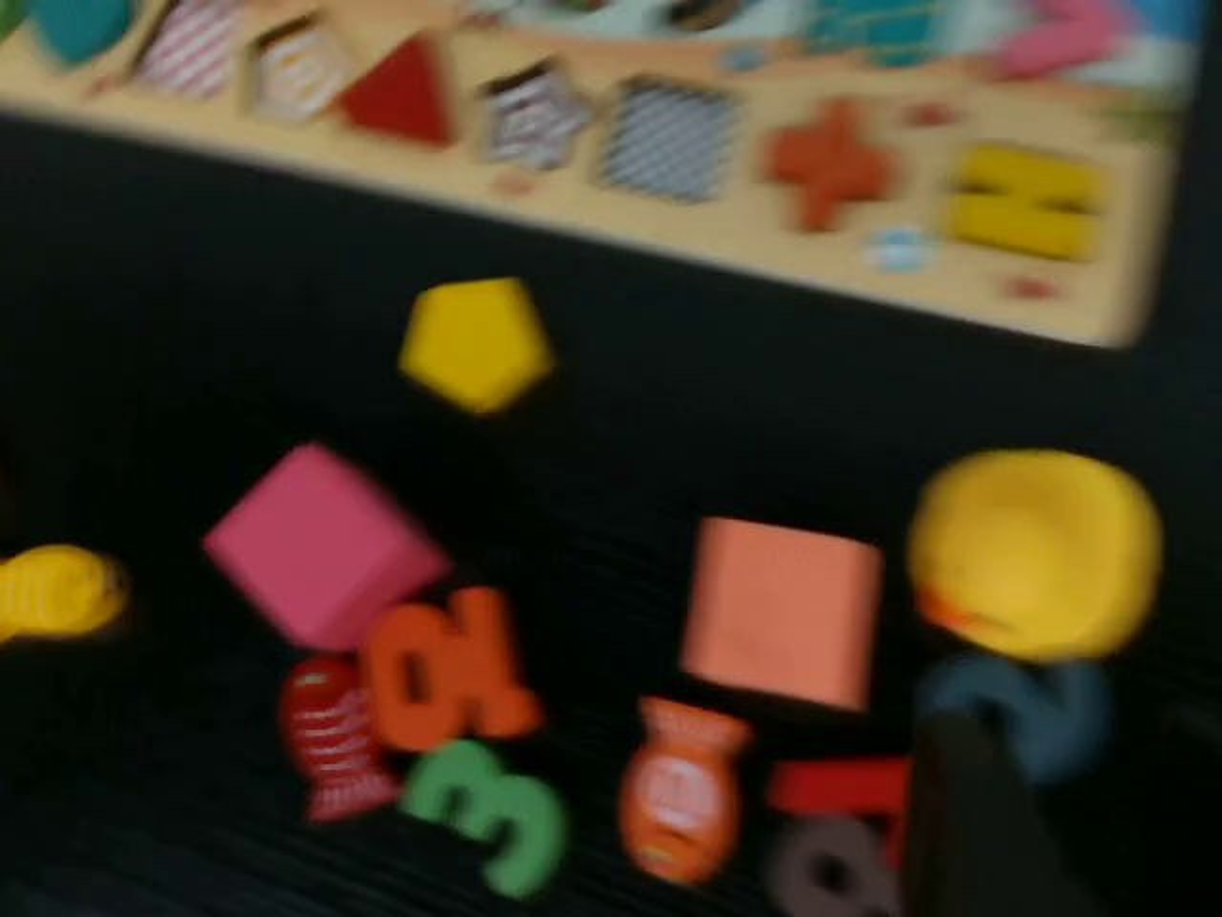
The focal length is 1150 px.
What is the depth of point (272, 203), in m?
0.35
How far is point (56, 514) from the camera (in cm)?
33.7
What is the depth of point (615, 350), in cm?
32.8
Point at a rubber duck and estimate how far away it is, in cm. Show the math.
Position in the image: (1033, 543)
Endpoints: (909, 555), (1159, 555)
Apparent size = 1159 - 909 = 250 px
Actual size ≈ 6.1 cm
Distance from the camera = focal length × actual size / apparent size = 1150 × 6.1 / 250 = 28.1 cm
